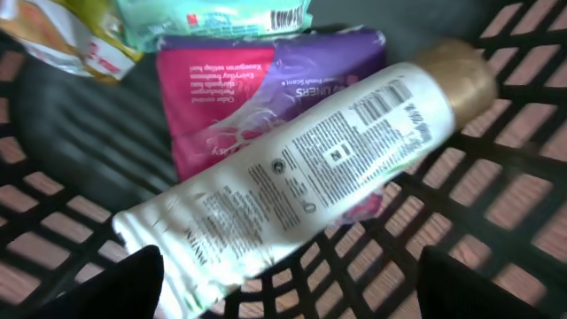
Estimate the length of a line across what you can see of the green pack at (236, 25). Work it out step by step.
Physical size ≈ 11.7 cm
Edge pixels: (123, 25), (310, 25)
Apparent size = 310 − 123 = 187 px
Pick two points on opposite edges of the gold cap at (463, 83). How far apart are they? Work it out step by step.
Physical size ≈ 4.1 cm
Edge pixels: (438, 44), (482, 113)
Apparent size = √((482 − 438)² + (113 − 44)²) = 82 px
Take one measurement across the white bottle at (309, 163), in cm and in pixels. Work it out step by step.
Physical size ≈ 5.5 cm
Edge pixels: (287, 123), (339, 217)
Apparent size = √((339 − 287)² + (217 − 123)²) = 107 px
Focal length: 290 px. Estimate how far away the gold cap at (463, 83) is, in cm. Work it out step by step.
Distance = focal length × physical size / apparent size = 290 × 4.1 / 82 = 14.5 cm
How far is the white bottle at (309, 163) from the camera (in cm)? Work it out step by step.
Distance = focal length × physical size / apparent size = 290 × 5.5 / 107 = 14.9 cm
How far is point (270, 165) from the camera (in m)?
0.146
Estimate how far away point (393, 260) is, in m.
0.159
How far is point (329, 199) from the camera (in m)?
0.143
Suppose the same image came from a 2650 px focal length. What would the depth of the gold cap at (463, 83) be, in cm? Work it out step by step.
Distance = focal length × physical size / apparent size = 2650 × 4.1 / 82 = 132.5 cm
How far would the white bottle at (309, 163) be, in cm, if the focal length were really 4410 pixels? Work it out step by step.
Distance = focal length × physical size / apparent size = 4410 × 5.5 / 107 = 226.7 cm
